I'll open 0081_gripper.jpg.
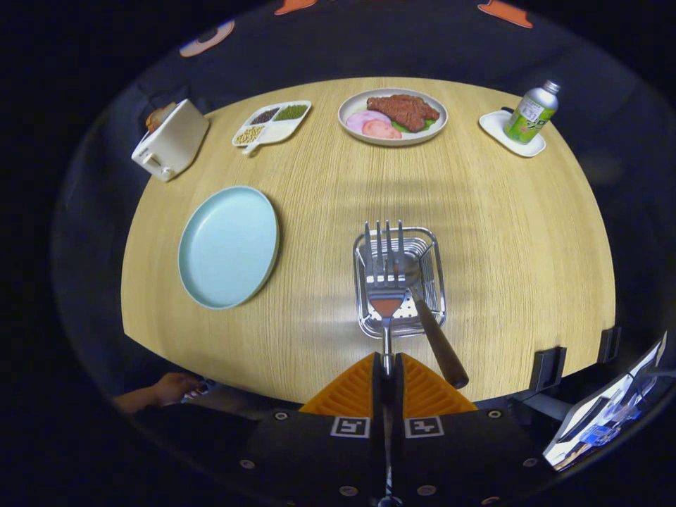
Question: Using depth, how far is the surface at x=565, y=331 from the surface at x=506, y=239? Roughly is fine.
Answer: 21 centimeters

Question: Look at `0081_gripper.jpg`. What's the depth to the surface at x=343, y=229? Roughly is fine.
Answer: 32 centimeters

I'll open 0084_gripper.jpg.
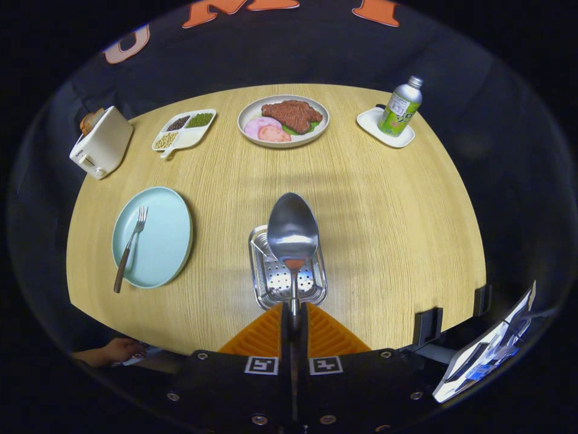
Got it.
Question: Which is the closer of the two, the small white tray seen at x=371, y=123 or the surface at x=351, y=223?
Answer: The surface at x=351, y=223

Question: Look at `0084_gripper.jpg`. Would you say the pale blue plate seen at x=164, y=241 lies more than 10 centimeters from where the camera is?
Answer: Yes

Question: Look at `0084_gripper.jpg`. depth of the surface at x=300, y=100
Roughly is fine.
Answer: 40 centimeters

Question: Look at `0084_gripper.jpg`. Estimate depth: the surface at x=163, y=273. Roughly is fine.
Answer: 28 centimeters

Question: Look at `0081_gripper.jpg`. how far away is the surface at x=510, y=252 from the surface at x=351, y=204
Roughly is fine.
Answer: 24 centimeters

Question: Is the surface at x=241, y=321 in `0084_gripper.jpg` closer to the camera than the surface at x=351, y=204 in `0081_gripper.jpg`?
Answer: Yes

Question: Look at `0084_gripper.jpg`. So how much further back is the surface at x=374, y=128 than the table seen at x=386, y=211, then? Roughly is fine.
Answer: 6 centimeters

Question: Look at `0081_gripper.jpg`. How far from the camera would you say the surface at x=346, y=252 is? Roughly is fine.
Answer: 31 centimeters

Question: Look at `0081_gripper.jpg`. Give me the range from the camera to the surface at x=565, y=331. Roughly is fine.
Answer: 20 centimeters

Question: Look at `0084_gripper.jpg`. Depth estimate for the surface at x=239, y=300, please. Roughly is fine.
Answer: 28 centimeters

